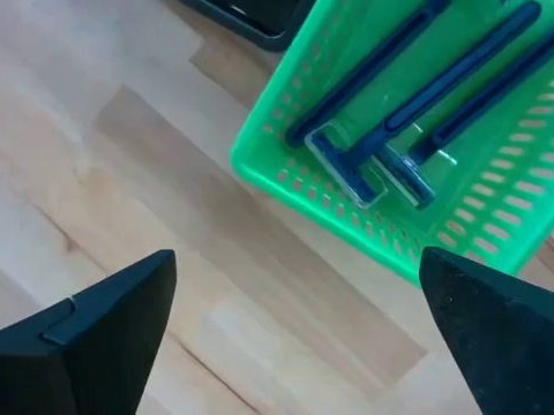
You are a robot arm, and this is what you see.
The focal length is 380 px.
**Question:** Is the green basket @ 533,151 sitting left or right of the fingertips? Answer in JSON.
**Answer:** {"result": "right"}

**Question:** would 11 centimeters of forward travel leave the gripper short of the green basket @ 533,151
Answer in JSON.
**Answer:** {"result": false}

